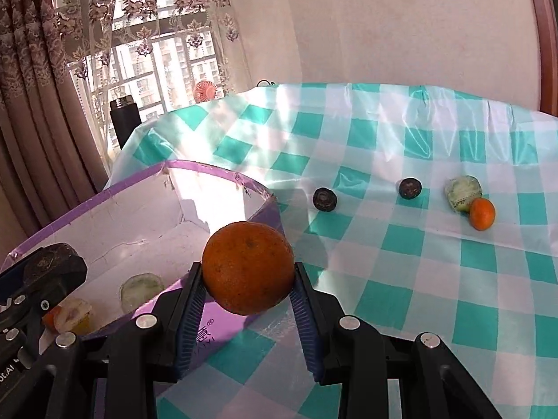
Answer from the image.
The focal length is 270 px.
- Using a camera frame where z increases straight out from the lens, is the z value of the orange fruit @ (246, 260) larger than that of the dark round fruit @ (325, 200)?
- no
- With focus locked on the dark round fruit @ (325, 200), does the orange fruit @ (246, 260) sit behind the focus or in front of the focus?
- in front of the focus
